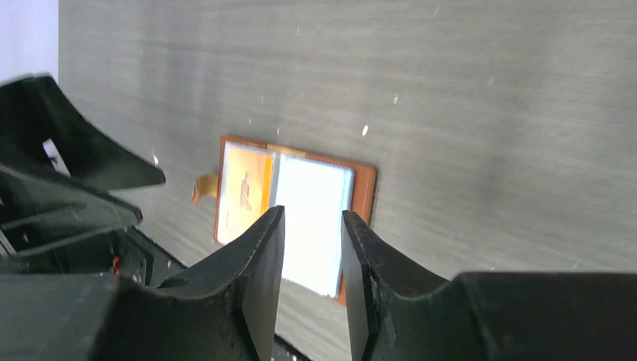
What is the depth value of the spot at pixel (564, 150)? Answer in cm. ~17.5 centimetres
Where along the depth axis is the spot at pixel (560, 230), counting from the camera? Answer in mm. ~178 millimetres
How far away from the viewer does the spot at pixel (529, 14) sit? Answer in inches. ~7.0 inches
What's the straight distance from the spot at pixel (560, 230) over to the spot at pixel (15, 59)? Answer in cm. ~76.9 centimetres
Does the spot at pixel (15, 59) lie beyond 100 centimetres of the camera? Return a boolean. false
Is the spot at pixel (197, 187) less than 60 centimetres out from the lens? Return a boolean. true
